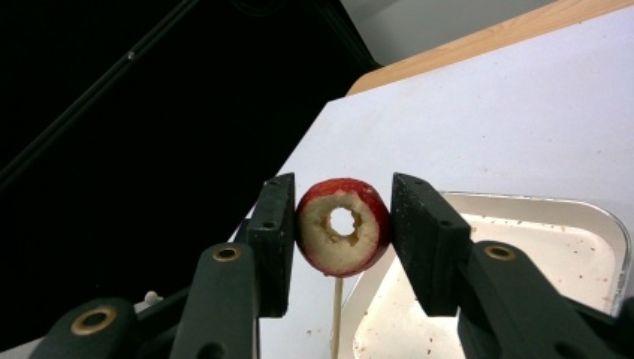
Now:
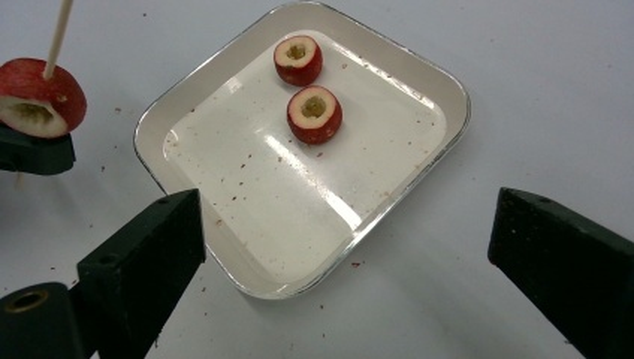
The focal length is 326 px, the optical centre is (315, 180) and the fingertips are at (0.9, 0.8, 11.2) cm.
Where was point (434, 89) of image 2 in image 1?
[569, 217]
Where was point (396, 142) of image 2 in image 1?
[566, 280]
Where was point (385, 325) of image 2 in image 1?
out of view
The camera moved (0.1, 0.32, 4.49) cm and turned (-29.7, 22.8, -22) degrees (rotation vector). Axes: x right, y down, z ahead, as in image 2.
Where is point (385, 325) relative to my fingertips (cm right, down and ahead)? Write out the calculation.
Same point in image 1: out of view, so can't triangulate
Estimated depth ≈ 14.2 cm
Right of the camera = (x − centre x) × depth / focal length = (385 − 315) × 14.2 / 326 = 3.0 cm
Down from the camera = (y − centre y) × depth / focal length = (325 − 180) × 14.2 / 326 = 6.3 cm
Offset = (right, down, depth) − fingertips = (3.0, 6.3, 14.2) − (0.9, 0.8, 11.2) = (2.1, 5.5, 3.0) cm
Is that point where the fingertips would close? no
